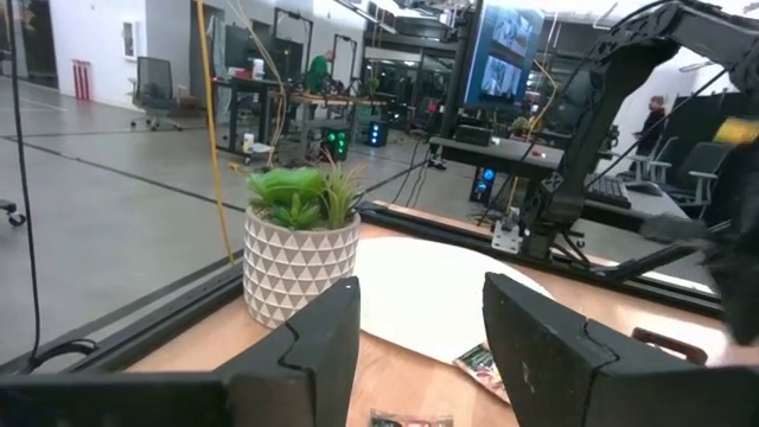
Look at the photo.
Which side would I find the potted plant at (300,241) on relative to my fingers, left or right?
The answer is left.
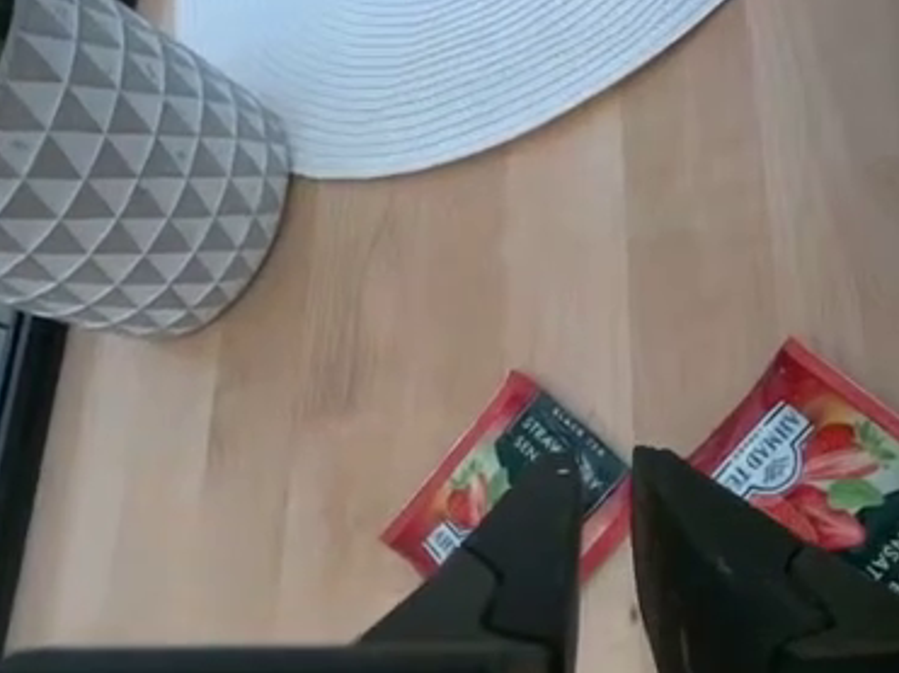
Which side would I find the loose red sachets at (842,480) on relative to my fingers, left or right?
The answer is right.
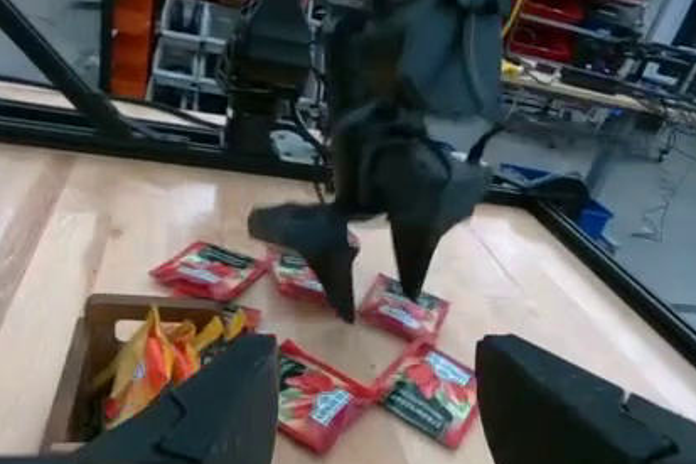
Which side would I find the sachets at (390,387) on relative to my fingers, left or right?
The answer is right.
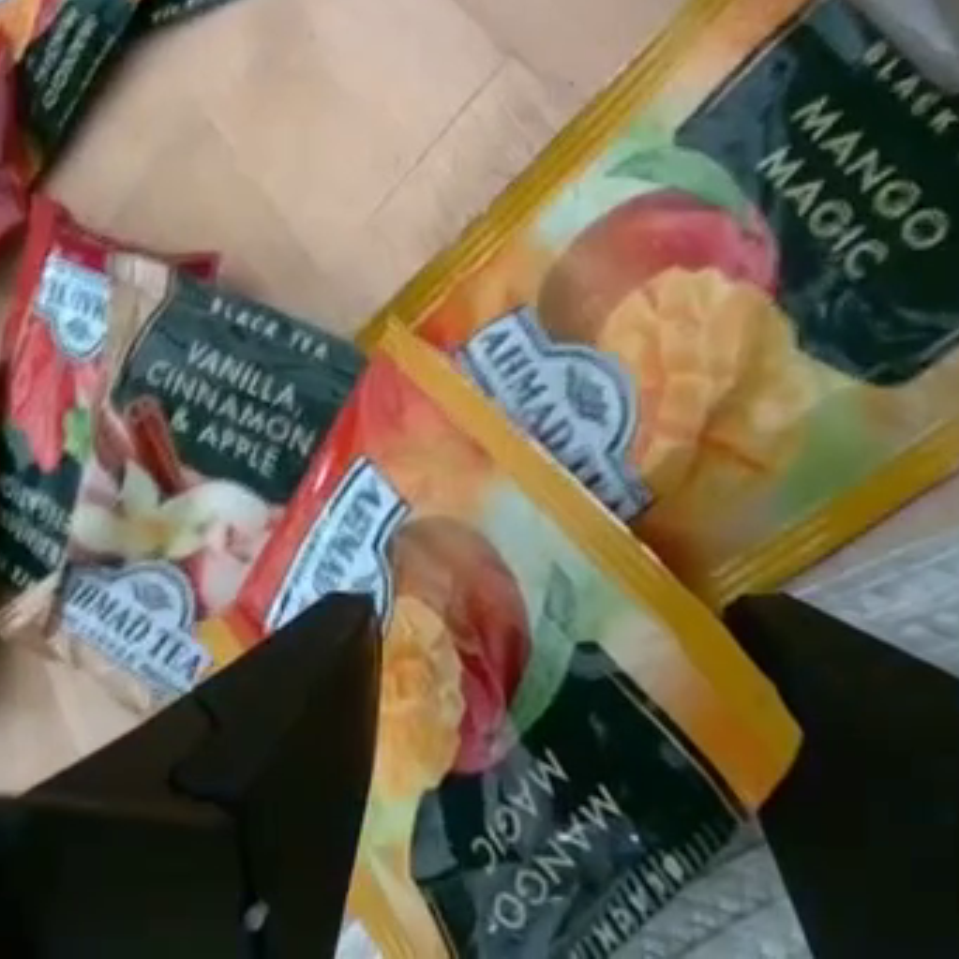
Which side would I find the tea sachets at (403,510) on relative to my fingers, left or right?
The answer is left.
